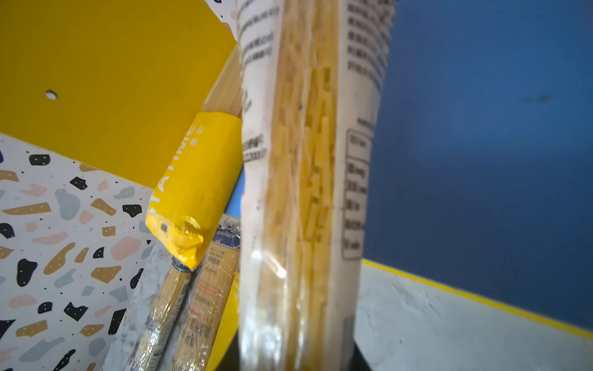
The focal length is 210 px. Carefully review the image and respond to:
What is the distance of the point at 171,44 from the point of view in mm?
207

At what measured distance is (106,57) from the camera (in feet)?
0.56

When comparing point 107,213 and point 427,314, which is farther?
point 107,213

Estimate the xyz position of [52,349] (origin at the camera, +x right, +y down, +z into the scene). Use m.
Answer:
(-0.523, 0.339, 0.453)

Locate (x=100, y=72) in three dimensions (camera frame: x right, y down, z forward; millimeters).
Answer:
(-155, -84, 168)

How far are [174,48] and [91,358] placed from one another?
70.8 cm

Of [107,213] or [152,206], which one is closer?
[152,206]

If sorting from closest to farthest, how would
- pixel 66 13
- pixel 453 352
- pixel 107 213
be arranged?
1. pixel 66 13
2. pixel 453 352
3. pixel 107 213

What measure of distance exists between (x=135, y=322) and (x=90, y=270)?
0.543 ft

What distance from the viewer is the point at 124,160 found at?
0.19 metres

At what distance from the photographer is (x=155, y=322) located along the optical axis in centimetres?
36.6

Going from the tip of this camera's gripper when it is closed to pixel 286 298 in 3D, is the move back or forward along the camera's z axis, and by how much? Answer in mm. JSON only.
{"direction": "back", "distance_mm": 41}

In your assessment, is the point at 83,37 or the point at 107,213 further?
the point at 107,213

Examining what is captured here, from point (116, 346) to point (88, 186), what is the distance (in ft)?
1.12

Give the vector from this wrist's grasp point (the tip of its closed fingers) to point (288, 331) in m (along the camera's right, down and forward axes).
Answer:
(0.000, -0.015, -0.041)

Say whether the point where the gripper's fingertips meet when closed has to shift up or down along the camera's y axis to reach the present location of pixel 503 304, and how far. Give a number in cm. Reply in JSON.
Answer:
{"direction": "down", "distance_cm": 4.4}

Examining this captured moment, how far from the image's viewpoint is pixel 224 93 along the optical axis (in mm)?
205

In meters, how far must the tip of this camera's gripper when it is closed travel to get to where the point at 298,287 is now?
0.05

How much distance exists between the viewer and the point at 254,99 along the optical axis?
6.2cm

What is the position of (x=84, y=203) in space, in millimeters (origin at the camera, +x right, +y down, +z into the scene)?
(-471, 42, 472)

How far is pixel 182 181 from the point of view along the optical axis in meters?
0.18

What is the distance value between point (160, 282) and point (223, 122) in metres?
0.43

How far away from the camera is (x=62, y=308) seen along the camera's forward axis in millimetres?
459

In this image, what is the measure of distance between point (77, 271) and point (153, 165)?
0.48m

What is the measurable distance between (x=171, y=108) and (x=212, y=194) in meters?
0.10

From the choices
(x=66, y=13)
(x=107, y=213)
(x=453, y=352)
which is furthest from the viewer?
(x=107, y=213)

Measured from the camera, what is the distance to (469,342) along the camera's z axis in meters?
0.18
